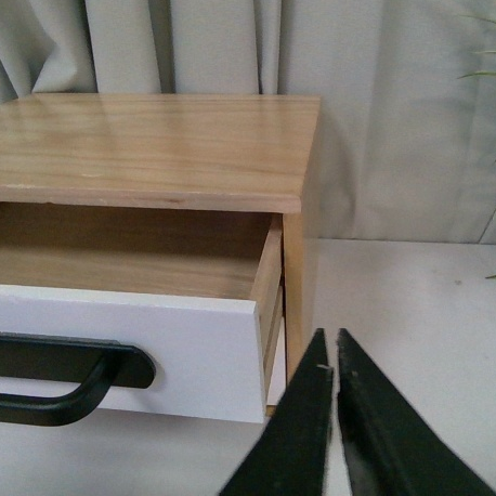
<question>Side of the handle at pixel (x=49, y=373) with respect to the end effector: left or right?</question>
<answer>left</answer>
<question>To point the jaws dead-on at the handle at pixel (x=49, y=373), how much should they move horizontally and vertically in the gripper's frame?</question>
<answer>left: 12.7 centimetres and down: 9.5 centimetres</answer>
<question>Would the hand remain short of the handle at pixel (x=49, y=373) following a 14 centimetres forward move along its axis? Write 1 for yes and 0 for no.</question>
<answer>0</answer>
